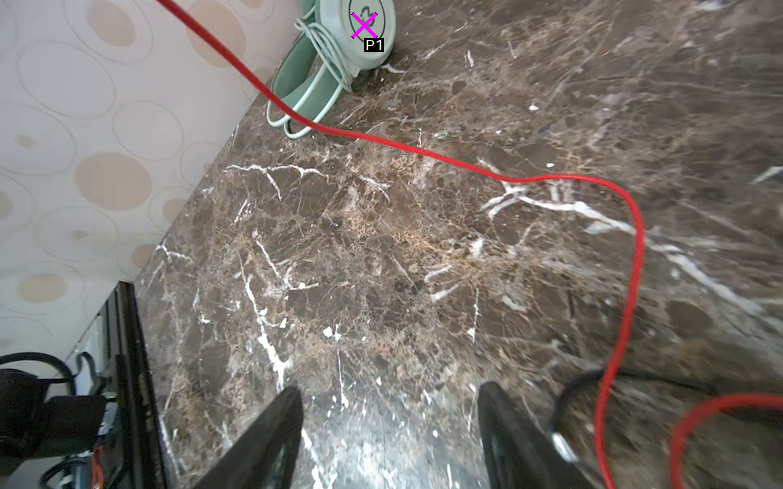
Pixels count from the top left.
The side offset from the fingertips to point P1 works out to 27 millimetres to the left.
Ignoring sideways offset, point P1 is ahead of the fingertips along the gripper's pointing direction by 339 millimetres.
